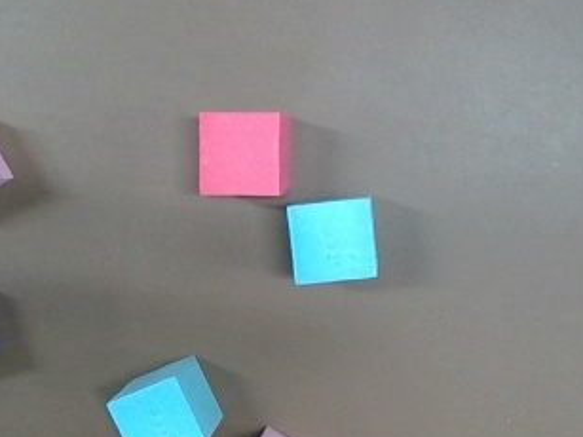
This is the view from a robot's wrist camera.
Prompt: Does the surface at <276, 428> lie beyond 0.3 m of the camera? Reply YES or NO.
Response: YES

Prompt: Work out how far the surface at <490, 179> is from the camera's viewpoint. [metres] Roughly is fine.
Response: 0.57 m

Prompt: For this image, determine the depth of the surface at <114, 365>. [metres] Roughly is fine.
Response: 0.63 m

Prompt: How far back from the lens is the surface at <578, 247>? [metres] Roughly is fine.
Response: 0.57 m

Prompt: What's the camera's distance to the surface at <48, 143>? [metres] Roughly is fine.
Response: 0.62 m

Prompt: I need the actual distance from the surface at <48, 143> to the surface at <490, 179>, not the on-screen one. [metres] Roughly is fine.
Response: 0.36 m

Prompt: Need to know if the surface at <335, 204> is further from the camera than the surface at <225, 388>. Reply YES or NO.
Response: NO

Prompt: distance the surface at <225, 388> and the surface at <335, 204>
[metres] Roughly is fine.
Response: 0.20 m

